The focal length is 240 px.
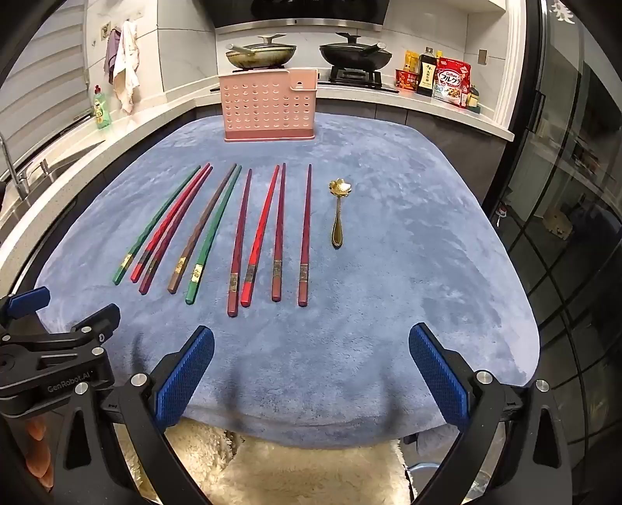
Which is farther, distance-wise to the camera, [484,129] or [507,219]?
[507,219]

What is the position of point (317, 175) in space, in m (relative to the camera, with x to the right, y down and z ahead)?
(0.006, -0.122, 0.329)

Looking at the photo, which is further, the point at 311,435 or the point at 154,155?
the point at 154,155

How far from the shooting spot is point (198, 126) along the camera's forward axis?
53.0 cm

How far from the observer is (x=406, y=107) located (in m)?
0.69

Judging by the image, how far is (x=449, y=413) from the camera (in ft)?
0.21

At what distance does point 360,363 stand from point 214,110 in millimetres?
945

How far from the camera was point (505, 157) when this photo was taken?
80.7 cm

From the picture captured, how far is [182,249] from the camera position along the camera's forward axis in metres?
0.23

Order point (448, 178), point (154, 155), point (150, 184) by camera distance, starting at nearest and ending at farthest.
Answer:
1. point (150, 184)
2. point (448, 178)
3. point (154, 155)

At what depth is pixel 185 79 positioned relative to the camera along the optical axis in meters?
0.74

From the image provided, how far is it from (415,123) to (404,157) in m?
0.51

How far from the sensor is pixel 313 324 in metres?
0.18

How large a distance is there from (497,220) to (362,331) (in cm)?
138.7

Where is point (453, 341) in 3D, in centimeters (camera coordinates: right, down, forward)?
(11.9, 6.8, 17.1)

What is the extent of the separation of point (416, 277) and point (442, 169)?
0.954ft

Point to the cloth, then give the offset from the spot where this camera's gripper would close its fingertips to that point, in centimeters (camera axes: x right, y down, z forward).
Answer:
(427, 272), offset (11.3, -2.6, 9.1)

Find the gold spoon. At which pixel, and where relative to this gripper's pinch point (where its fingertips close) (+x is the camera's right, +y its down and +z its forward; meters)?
(338, 209), offset (0.028, -0.097, 0.149)

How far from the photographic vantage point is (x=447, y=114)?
2.224ft
